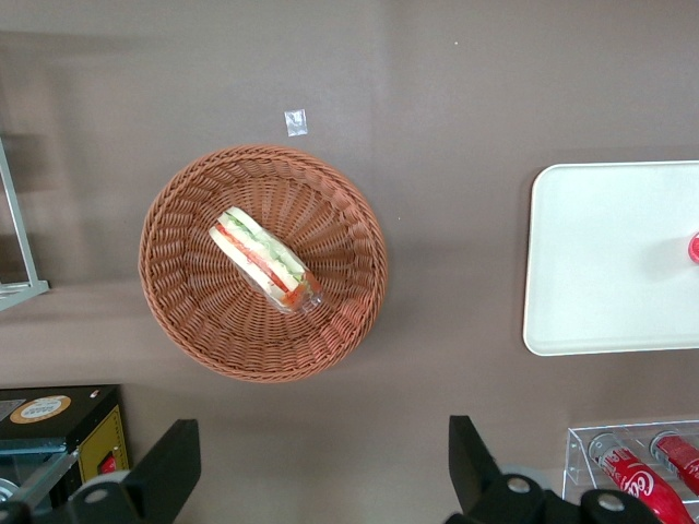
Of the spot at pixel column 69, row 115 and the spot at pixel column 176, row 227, the spot at pixel column 176, row 227 is higher.
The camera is 55.4 cm above the table.
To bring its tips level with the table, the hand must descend 40.7 cm.
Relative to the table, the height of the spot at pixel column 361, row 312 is 4.8 cm.
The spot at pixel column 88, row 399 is 4.7 cm above the table.
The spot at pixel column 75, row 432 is 11.2 cm above the table.
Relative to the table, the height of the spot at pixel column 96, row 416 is 6.7 cm.
